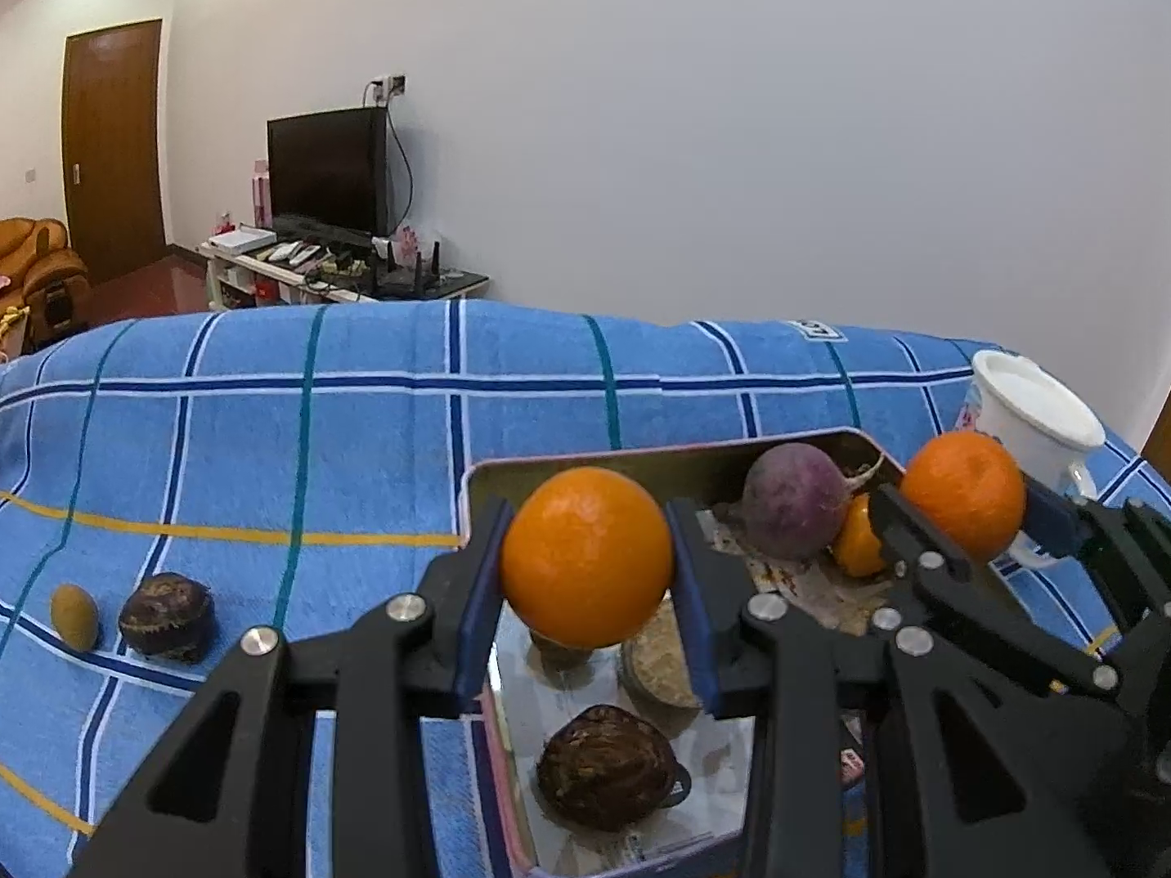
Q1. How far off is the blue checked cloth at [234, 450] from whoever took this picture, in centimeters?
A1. The camera is 20 cm from the blue checked cloth at [234, 450].

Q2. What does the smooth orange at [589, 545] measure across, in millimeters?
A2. Around 34 mm across.

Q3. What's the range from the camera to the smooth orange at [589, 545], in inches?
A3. 4 in from the camera.

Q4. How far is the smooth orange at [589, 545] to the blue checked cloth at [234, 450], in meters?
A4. roughly 0.21 m

